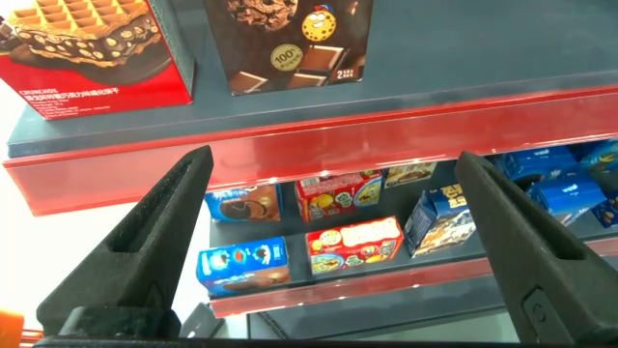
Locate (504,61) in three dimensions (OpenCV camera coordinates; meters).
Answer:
(0.132, -0.079, 0.209)

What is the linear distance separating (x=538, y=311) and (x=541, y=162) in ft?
1.73

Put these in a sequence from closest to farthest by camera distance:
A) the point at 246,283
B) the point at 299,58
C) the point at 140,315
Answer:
the point at 140,315 → the point at 299,58 → the point at 246,283

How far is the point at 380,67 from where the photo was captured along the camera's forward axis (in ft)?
0.68

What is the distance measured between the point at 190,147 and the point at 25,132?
9.5 cm

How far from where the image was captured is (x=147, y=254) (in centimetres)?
7.7

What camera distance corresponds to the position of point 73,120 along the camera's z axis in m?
0.18

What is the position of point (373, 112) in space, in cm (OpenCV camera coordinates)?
(3.9, -4.0, 19.0)

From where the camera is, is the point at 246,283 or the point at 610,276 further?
the point at 246,283

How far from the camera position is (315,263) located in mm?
486

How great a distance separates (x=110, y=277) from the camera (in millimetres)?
70

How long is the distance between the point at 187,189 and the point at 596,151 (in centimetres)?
65.6

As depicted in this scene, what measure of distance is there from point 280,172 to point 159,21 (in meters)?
0.10

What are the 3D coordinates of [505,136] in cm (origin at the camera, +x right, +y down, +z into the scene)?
(13.0, -2.8, 20.6)

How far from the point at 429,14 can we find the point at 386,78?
0.307 ft

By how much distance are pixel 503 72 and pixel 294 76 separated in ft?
0.45

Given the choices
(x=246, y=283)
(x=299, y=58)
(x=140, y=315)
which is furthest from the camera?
(x=246, y=283)

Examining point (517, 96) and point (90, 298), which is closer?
point (90, 298)

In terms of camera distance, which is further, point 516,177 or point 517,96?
point 516,177

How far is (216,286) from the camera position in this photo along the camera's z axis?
47.1 centimetres

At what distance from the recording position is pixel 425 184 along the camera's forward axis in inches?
24.40

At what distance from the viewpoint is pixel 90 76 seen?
165 millimetres

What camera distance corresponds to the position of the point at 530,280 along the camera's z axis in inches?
3.29
